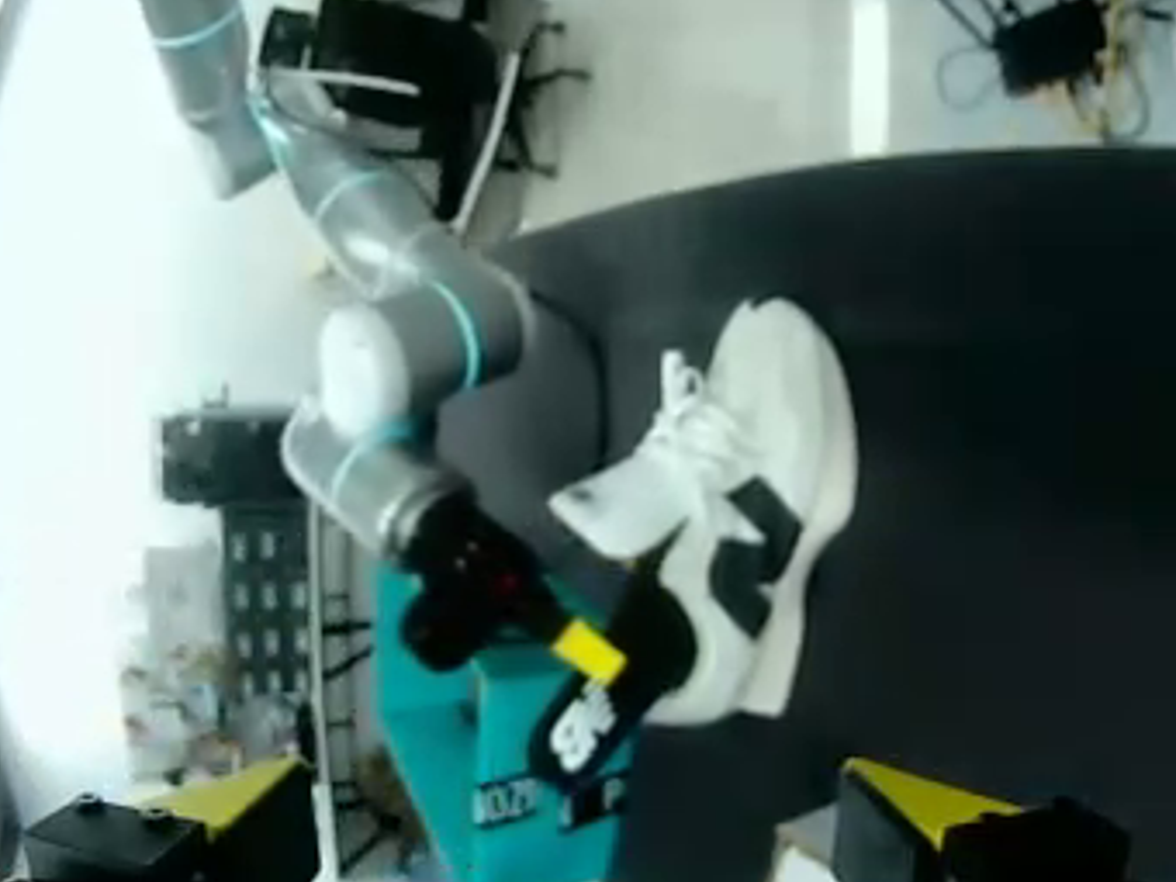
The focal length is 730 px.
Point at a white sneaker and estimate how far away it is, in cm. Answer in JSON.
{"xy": [741, 468], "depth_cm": 43.9}
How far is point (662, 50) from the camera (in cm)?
182.4
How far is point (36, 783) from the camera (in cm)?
283.0
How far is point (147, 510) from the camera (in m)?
2.873
